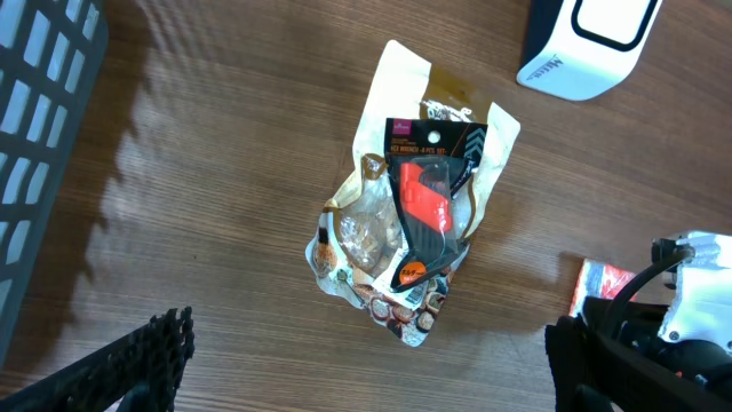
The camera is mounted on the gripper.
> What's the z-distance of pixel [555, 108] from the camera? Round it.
37 cm
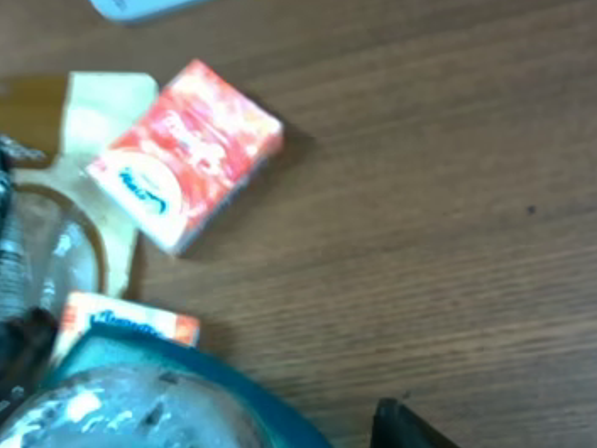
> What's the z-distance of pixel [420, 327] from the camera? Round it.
23 cm
